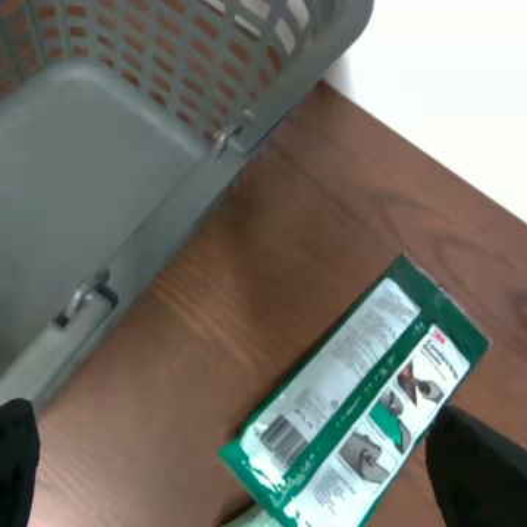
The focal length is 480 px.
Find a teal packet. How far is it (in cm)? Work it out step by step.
Location: (325, 445)
Endpoints: (308, 359), (411, 451)
Size in pixels = √((411 - 308)² + (451 - 359)²) = 138 px
Real size ≈ 13.2 cm
Depth = focal length · real size / size in pixels = 480 · 13.2 / 138 = 45.9 cm
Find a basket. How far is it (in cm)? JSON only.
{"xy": [74, 115], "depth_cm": 50.6}
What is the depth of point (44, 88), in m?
0.505
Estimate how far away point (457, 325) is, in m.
0.522
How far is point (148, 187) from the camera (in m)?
0.495
